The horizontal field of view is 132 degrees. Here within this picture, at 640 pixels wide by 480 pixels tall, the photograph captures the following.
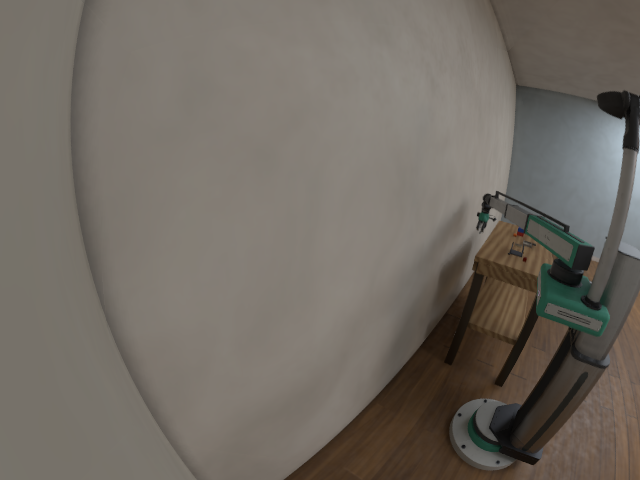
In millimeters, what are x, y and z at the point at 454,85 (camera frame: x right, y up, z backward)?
(651, 748, -1098)

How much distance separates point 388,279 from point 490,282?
1.560 meters

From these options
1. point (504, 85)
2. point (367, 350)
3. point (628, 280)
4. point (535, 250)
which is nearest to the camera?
point (628, 280)

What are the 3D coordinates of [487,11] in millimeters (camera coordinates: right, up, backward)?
(1447, 1974, -1516)

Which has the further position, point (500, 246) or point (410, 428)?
point (500, 246)

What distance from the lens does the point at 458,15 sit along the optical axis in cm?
100.6

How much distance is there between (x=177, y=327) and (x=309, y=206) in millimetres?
357

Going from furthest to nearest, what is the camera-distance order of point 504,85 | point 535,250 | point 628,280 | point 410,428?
point 504,85, point 535,250, point 410,428, point 628,280

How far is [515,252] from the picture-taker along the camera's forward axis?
4.706 ft

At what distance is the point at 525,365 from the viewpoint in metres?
1.522

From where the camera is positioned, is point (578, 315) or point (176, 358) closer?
point (176, 358)

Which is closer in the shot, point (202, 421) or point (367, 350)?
point (202, 421)

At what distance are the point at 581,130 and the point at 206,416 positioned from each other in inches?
242.22

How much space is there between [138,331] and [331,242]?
1.548 feet

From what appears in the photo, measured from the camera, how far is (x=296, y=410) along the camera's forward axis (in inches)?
31.29

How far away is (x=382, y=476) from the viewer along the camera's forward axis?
0.931m

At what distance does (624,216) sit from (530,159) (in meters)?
4.964

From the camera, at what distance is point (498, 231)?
187.3cm

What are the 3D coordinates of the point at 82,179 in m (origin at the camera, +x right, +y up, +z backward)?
(-0.301, 0.077, -0.257)

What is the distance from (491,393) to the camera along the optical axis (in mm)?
1344

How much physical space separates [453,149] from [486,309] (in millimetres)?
1122

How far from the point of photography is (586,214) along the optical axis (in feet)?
11.397

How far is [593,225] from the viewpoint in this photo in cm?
340.0
